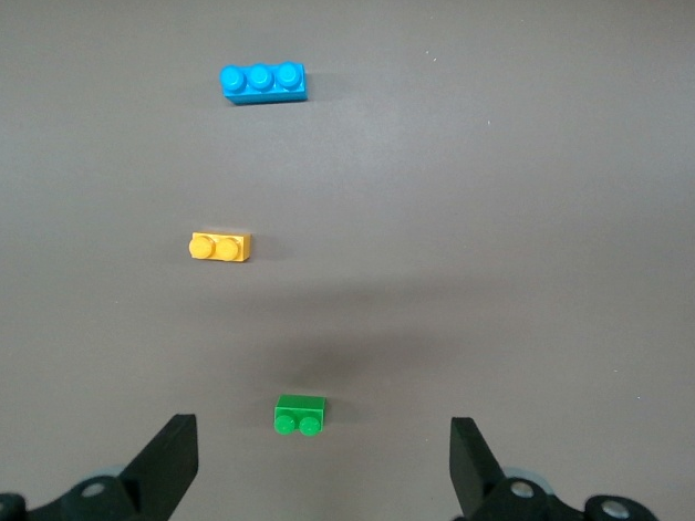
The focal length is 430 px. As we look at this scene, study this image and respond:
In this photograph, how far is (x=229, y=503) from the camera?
61.0 centimetres

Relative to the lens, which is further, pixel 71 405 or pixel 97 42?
pixel 71 405

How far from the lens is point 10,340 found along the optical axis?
22.68 inches

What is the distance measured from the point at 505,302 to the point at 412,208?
0.581ft

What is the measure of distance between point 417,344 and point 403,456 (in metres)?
0.165

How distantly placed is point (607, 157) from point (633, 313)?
21.2 cm

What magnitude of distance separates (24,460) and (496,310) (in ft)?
2.251

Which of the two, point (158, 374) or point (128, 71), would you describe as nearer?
point (128, 71)

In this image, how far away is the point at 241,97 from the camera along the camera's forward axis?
50.7 cm

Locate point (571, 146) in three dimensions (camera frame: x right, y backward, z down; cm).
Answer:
(28.4, -53.8, -14.5)

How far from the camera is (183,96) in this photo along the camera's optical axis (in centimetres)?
53.2

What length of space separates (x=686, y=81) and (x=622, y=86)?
0.079 meters

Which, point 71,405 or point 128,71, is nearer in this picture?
point 128,71

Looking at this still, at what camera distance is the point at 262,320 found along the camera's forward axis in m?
0.571

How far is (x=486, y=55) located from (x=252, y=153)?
313 mm

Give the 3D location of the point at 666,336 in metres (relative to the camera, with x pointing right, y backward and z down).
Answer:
(0.434, -0.571, 0.104)

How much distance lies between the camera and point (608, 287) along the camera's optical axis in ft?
1.844

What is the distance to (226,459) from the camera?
60.0 cm

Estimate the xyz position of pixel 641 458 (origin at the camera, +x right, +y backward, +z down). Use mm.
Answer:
(418, -597, 282)

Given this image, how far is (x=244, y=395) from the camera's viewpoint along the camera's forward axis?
586 mm

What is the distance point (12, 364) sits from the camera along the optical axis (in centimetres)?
58.1
